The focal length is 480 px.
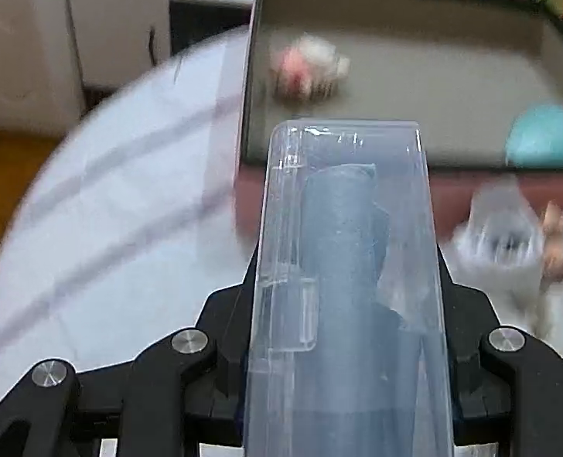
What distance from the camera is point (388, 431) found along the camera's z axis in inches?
2.74

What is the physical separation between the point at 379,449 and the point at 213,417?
26mm

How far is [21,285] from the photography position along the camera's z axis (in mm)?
223

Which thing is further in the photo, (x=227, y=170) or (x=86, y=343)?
(x=227, y=170)

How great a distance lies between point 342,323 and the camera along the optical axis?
8.1 centimetres

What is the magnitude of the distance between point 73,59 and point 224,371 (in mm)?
1361

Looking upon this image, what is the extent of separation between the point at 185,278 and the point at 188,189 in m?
0.059

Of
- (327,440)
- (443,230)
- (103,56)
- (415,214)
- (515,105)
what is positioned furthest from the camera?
(103,56)

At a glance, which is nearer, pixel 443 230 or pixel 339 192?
pixel 339 192

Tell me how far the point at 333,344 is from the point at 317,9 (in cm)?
37.0

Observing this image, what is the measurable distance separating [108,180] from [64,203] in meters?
0.031

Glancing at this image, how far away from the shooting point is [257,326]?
8.3cm

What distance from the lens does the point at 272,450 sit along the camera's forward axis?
0.228 ft

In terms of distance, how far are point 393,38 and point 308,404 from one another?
15.11 inches

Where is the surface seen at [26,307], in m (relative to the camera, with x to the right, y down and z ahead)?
(-0.129, 0.046, 0.216)

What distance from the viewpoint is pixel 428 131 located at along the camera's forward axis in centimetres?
31.7

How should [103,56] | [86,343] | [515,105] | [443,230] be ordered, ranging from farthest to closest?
[103,56] → [515,105] → [443,230] → [86,343]

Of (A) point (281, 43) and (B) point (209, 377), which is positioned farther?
(A) point (281, 43)

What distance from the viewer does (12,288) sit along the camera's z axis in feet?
0.729

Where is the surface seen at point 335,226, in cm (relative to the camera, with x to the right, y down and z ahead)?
(1.0, 0.0, 9.1)

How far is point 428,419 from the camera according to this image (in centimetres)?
7.0

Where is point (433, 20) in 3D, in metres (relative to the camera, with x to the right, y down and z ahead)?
(0.139, -0.189, 0.392)

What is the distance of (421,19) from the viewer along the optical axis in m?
0.392
